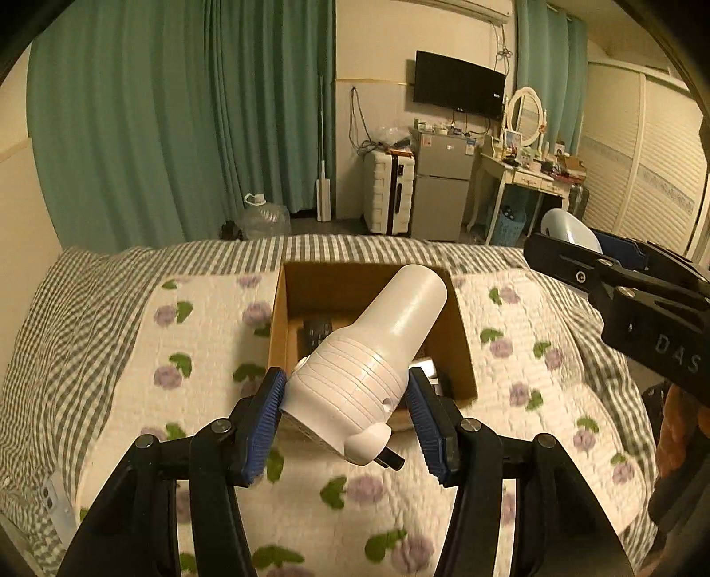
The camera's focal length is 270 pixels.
quick check: the point at [303, 139] or the point at [246, 386] closer to cam?
point at [246, 386]
For this image, determine the depth of the point at [533, 372]. (Unit: millimeters) Number only.
368
When you look at this picture and think about how far things are from the camera, which would you say is nearer, the point at [528, 102] or the point at [285, 305]?
point at [285, 305]
What distance is the point at [463, 385] from the camera at? (Unit: millimeters) Number only.
281
Please verify whether the lens is less than 800 millimetres from the point at [260, 137]. Reply YES or NO.
NO
distance the point at [285, 305] and the point at [463, 385]
(Unit: millimeters) Number only.
246
